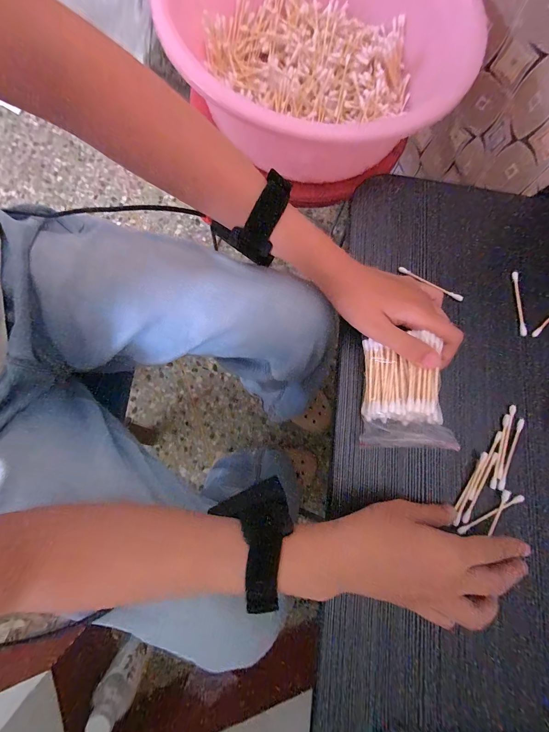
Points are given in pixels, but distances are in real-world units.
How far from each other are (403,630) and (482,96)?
0.62m

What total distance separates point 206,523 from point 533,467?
294 mm

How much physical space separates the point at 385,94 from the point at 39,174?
94.6cm

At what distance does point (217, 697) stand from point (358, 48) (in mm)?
1011

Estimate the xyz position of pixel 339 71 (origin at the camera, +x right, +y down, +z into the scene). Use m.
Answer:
(0.084, -0.380, 0.378)

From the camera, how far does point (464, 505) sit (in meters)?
0.26

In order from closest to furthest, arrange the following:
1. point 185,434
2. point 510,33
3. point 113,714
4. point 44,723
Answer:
point 510,33, point 44,723, point 113,714, point 185,434

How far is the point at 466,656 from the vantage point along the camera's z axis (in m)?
0.25

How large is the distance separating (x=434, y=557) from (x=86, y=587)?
232 millimetres

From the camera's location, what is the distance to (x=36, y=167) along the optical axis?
0.83 meters

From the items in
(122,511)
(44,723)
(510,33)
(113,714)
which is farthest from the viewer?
(113,714)

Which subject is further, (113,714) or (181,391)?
(181,391)

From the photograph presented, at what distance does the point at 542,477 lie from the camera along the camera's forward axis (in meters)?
0.27

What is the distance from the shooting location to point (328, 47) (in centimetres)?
37.3

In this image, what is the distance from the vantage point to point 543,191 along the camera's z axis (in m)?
0.36

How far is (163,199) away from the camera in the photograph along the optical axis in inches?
32.60

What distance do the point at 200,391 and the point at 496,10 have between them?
0.75m

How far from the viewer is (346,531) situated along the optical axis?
0.20 m

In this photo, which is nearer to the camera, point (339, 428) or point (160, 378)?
point (339, 428)

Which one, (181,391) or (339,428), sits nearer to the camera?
(339,428)

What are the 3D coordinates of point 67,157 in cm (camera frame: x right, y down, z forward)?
(-58.3, -58.8, 82.7)

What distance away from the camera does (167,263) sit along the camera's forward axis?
308mm

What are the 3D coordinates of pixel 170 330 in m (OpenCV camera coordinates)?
(-0.105, -0.036, 0.297)
